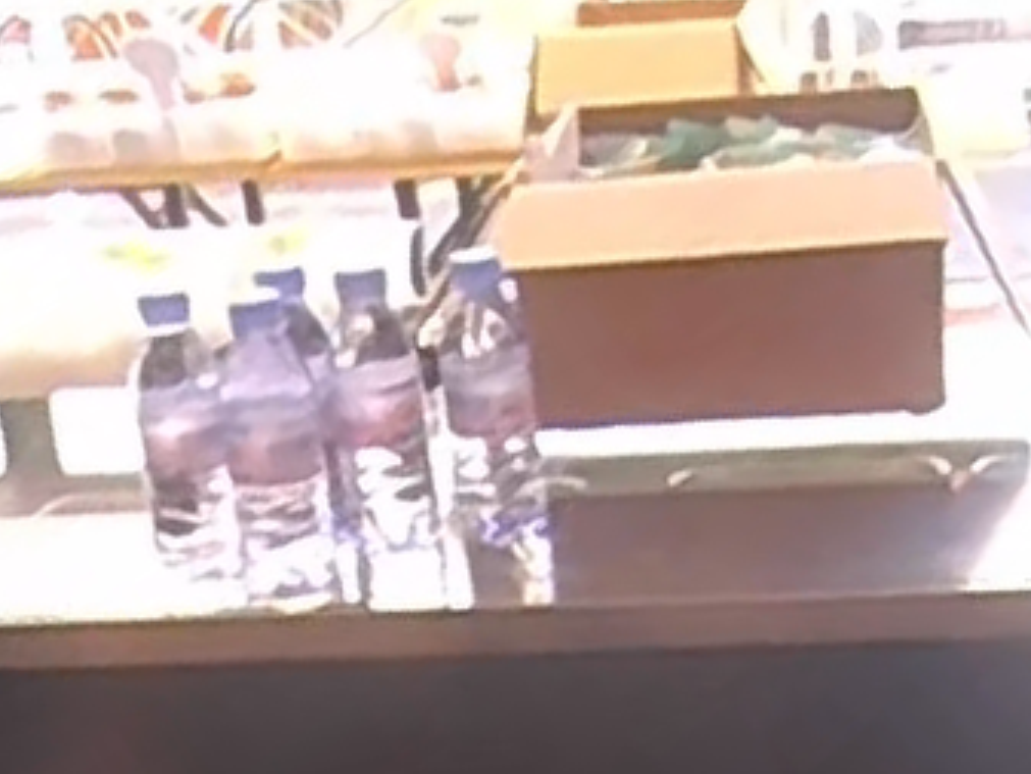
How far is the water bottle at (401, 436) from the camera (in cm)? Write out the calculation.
Edge pixels: (350, 267), (416, 607)
Physical size ≈ 21.9 cm
Apparent size = sqrt((416 - 350)^2 + (607 - 267)^2) = 346 px
Focal length ≈ 2000 px
Distance = focal length * physical size / apparent size = 2000 * 21.9 / 346 = 126.6 cm
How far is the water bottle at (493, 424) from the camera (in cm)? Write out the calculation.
Edge pixels: (470, 249), (509, 603)
Physical size ≈ 22.9 cm
Apparent size = sqrt((509 - 470)^2 + (603 - 249)^2) = 356 px
Distance = focal length * physical size / apparent size = 2000 * 22.9 / 356 = 128.7 cm
